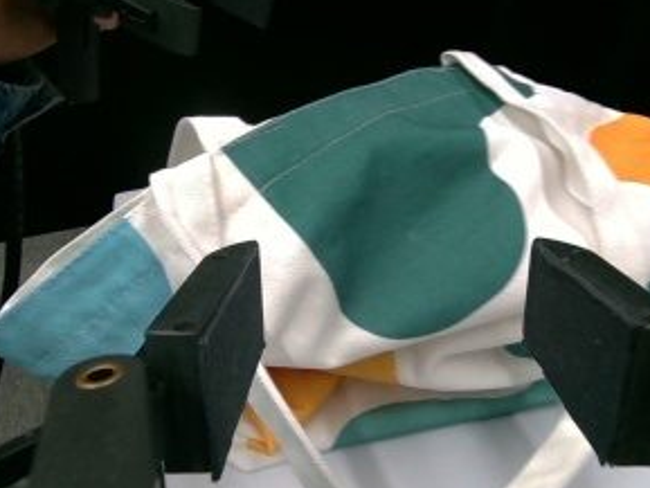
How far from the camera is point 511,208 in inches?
8.20

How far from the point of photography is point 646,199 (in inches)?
9.43

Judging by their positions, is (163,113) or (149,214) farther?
(163,113)

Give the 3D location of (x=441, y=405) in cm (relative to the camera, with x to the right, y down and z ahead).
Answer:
(6.5, 9.0, 26.8)

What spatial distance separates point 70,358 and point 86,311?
0.02 m

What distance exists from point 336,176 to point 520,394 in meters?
0.17

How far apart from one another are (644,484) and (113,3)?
35.2cm

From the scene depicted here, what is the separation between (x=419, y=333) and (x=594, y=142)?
0.17 m

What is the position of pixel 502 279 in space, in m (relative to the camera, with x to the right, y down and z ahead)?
(0.073, 0.015, 0.197)

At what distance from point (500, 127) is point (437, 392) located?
144mm

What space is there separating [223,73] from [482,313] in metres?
1.07

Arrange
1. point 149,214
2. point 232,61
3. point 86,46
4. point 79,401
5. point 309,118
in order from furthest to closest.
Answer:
1. point 232,61
2. point 86,46
3. point 309,118
4. point 149,214
5. point 79,401

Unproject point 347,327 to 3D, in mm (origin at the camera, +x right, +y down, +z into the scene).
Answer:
(10, 35, 207)

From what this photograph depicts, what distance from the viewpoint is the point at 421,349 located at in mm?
226

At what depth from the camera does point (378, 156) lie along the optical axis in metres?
0.21

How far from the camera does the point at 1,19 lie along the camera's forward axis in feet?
0.96

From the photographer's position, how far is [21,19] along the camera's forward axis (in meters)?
0.30

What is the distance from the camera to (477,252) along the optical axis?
0.20 metres

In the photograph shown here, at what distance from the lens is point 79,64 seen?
0.31m

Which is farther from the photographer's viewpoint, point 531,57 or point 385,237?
point 531,57

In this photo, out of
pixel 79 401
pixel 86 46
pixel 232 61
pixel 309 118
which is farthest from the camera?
pixel 232 61

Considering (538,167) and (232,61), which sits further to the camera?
(232,61)

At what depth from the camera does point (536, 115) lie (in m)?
0.24
